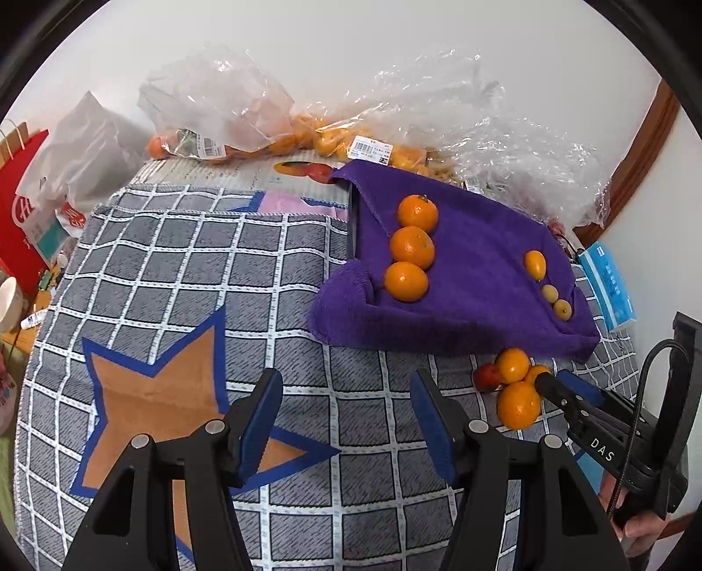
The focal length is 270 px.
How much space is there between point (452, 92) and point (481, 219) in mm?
196

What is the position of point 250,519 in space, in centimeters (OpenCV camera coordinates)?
(-5.5, 12.3, 11.0)

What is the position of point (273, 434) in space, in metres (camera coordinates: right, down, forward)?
(-0.044, 0.077, 0.144)

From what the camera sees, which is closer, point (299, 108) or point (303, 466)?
point (303, 466)

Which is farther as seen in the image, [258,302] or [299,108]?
[299,108]

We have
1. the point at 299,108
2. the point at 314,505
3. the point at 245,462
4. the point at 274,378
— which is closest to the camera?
the point at 245,462

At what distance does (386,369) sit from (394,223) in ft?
0.509

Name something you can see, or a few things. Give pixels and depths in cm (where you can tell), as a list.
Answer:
- grey checkered cloth (198, 272): 19.4 cm
- red paper bag (18, 211)

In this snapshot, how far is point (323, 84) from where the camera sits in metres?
0.305

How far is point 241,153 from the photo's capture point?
0.922ft

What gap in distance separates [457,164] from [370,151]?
4.78 inches

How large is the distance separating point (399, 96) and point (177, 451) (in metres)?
0.409

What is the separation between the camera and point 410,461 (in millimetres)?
153

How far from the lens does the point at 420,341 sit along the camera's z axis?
0.190 m

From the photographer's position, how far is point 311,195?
277mm

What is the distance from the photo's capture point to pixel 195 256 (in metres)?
0.202

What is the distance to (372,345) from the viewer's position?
188mm

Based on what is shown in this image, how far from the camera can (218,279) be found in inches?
7.66
